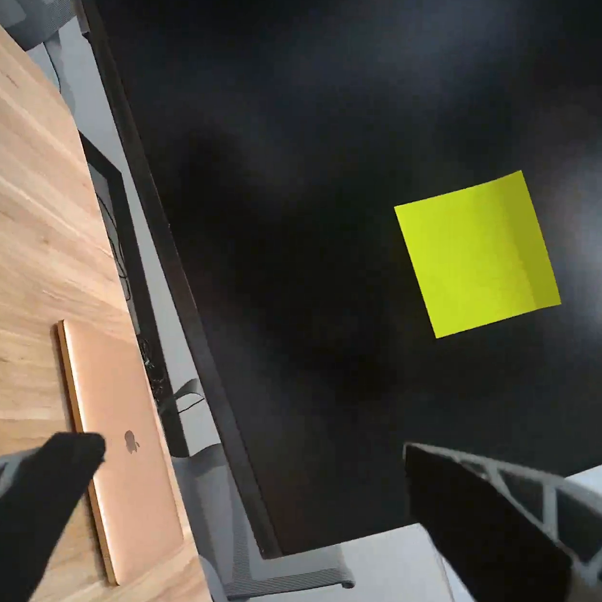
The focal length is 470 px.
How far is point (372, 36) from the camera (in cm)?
27.1
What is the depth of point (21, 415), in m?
0.43
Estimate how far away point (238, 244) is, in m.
0.29
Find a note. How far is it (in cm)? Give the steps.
Location: (482, 266)
Edge pixels: (459, 190), (497, 321)
Apparent span = √((497 - 459)² + (321 - 190)²) = 136 px
Real span ≈ 7.7 cm
Depth = focal length · real span / apparent span = 470 · 7.7 / 136 = 26.6 cm
